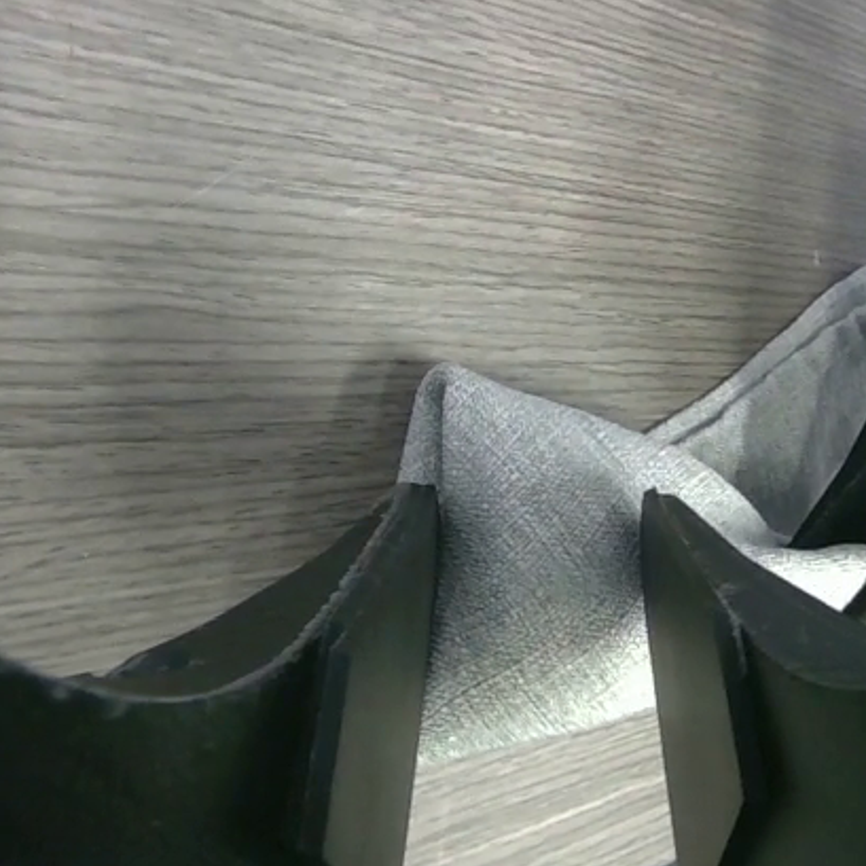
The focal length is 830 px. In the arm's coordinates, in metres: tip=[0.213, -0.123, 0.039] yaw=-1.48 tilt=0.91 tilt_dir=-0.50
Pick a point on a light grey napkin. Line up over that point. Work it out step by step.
Light grey napkin: at (538, 636)
Going straight down, the gripper lands at: (531, 505)
Offset right in the picture: about -0.003 m
Offset up in the picture: about -0.022 m
Picture right, in the arm's axes = (cos(yaw), sin(yaw)) = (cos(-1.48), sin(-1.48)) = (0.091, -0.996)
Picture up, in the arm's axes = (-sin(yaw), cos(yaw)) = (0.996, 0.091)
Move = offset right * picture right + offset up * picture up = -0.003 * (0.091, -0.996) + (-0.022) * (0.996, 0.091) = (-0.022, 0.001) m
New position = tip + move = (0.213, -0.123) + (-0.022, 0.001) = (0.191, -0.122) m
Length of the move = sqrt((-0.022)^2 + 0.001^2) = 0.022 m
Lined up already (within 0.02 m)? 0.022 >= 0.02, so no
